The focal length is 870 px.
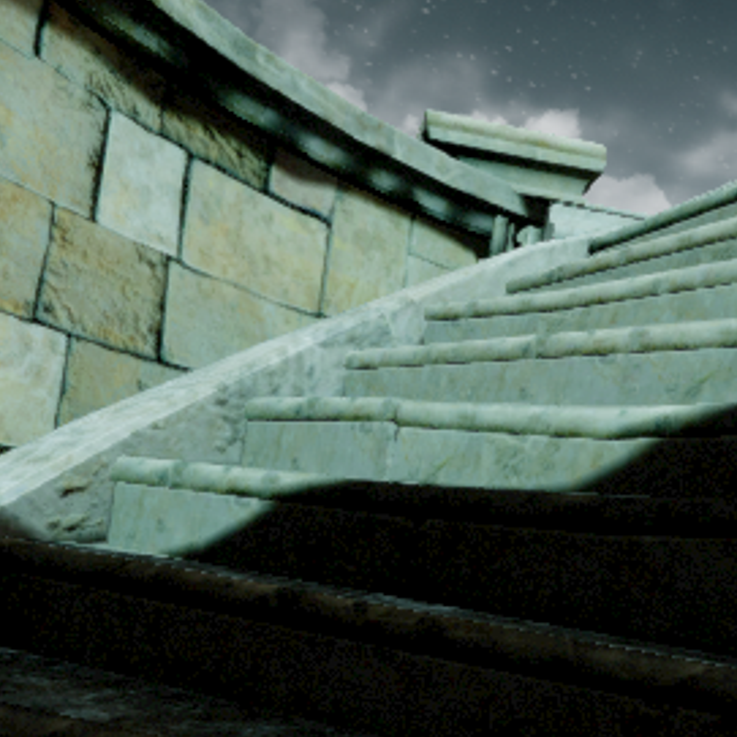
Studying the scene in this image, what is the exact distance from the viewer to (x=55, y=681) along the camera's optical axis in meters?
1.79

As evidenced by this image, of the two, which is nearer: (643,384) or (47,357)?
(643,384)

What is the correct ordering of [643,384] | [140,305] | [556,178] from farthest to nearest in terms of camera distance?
[556,178], [140,305], [643,384]

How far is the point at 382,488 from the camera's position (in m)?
2.04

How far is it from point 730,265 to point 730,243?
16.4 inches

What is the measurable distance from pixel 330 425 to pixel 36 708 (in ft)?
4.52

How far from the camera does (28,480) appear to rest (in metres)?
2.33

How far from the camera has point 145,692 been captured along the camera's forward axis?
1.78 m

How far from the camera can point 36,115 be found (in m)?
2.92

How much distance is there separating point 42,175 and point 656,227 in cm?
243

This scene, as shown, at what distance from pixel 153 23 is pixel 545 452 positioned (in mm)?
2084

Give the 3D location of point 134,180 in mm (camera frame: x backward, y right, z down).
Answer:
(-3259, -822, -634)

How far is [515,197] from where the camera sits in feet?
14.6

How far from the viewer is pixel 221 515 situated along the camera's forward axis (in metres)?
2.31

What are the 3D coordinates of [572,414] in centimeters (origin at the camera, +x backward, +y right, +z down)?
(-219, 52, 13)

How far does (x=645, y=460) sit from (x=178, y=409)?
1.46 m

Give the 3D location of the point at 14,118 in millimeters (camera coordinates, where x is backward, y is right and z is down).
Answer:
(-2851, -1072, -734)

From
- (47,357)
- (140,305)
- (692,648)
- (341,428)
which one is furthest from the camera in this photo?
(140,305)

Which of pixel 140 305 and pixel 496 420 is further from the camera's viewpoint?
pixel 140 305

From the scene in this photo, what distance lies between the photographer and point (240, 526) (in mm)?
2268

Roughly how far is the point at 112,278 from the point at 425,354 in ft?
3.69

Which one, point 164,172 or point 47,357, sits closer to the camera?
point 47,357

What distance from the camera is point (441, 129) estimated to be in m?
4.39
